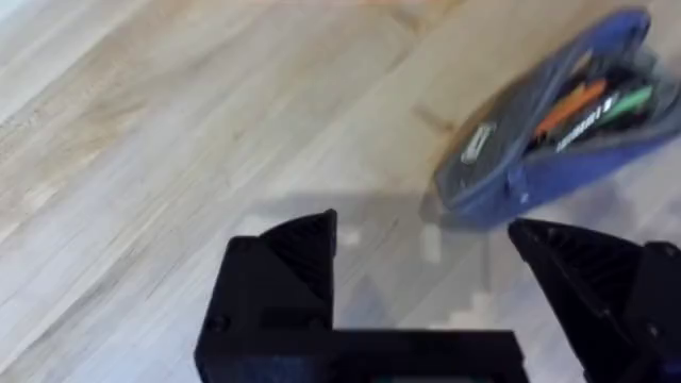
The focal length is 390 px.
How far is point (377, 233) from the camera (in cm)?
36.7
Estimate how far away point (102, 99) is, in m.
0.39
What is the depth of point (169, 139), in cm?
38.0
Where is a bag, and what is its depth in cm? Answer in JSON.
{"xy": [511, 160], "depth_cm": 29.3}
